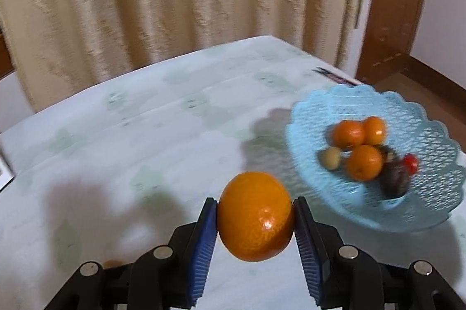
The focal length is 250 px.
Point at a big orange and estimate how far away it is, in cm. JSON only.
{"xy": [255, 216], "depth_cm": 10.4}
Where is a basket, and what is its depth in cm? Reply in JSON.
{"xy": [436, 156], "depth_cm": 26.3}
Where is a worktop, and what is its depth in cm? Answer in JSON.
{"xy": [159, 131], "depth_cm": 33.1}
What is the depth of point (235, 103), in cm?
38.1
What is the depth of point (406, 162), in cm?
26.3
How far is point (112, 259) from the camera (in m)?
0.199
